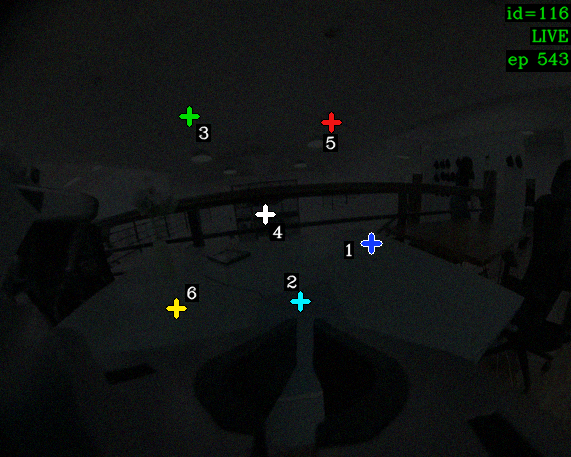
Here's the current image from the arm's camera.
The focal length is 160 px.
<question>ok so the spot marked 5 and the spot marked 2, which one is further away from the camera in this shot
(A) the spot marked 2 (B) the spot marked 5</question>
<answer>(B) the spot marked 5</answer>
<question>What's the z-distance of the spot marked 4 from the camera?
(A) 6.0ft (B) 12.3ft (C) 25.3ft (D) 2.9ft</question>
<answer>(C) 25.3ft</answer>
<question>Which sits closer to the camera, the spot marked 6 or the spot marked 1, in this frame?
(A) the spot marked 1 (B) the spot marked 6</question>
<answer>(B) the spot marked 6</answer>
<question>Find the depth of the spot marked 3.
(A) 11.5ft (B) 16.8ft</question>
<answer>(A) 11.5ft</answer>
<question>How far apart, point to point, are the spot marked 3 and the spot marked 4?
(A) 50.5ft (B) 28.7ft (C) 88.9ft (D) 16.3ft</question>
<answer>(D) 16.3ft</answer>
